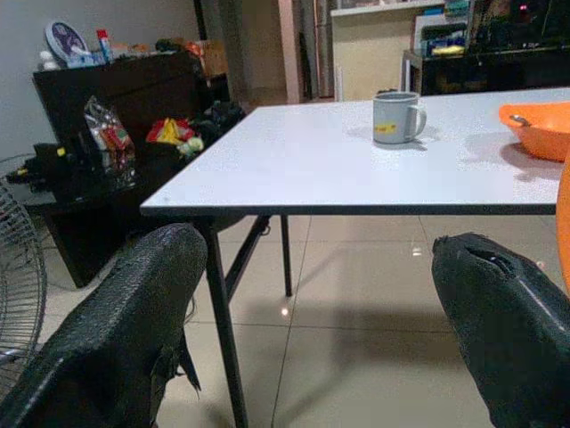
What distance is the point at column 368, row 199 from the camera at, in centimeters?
Roughly 45.9 cm.
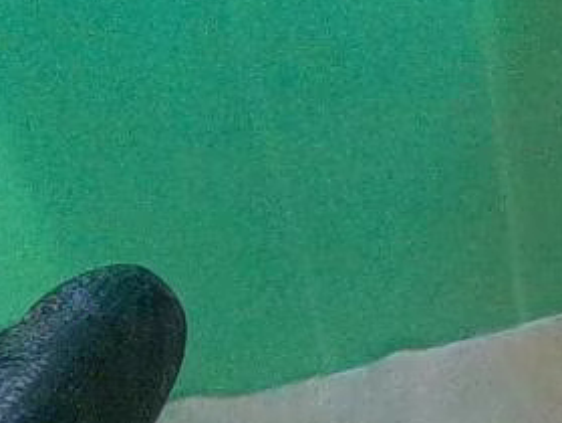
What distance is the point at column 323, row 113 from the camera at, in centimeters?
Roughly 32.0 cm.
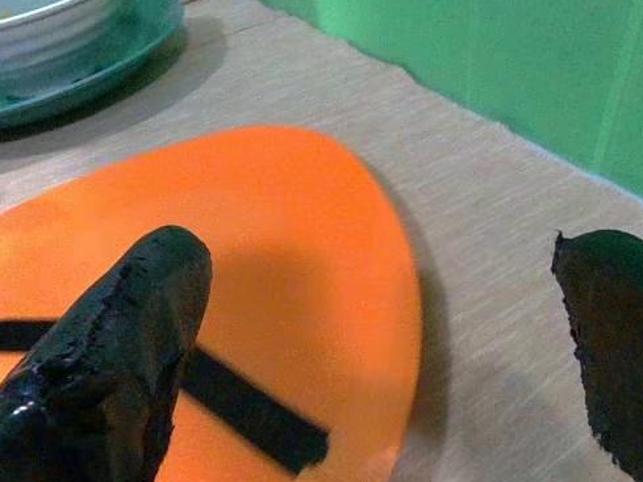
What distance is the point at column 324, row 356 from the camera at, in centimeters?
Roughly 19.0 cm.
